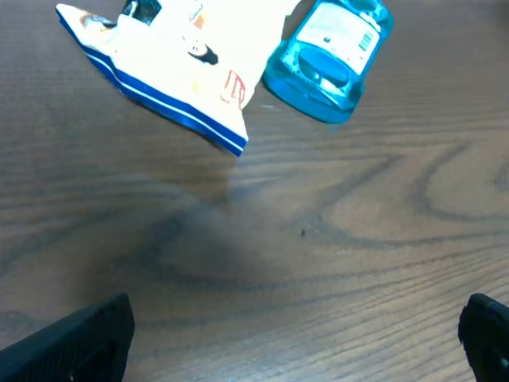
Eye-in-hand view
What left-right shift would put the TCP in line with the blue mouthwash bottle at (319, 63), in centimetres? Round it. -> Something like 2 centimetres right.
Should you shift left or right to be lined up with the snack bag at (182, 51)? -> Left, that's it.
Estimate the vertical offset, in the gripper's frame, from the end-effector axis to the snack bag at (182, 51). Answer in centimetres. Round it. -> Move 6 centimetres up.
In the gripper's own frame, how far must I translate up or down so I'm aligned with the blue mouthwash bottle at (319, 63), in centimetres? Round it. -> Go 5 centimetres up.
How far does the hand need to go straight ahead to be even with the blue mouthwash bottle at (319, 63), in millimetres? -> About 206 millimetres.
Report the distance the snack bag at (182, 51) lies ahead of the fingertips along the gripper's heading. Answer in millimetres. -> 150 millimetres along the approach axis.
